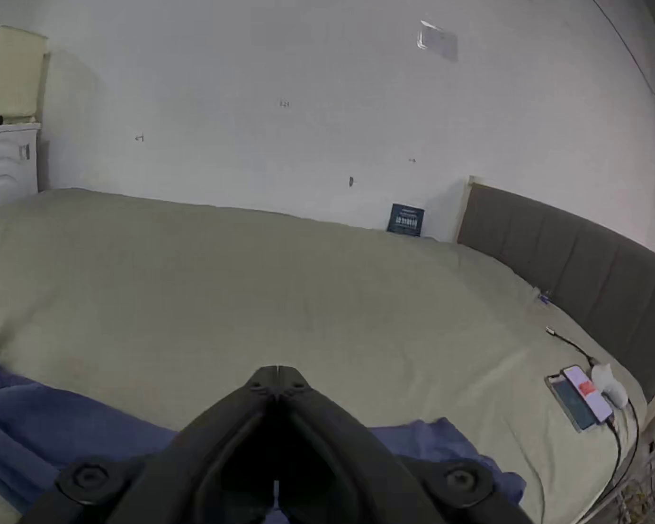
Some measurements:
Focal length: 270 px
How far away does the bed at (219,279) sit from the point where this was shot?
Around 47.6 cm
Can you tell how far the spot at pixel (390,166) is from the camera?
Around 114.9 cm
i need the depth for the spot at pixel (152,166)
Around 96.4 cm
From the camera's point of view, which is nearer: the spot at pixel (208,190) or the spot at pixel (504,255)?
The spot at pixel (504,255)
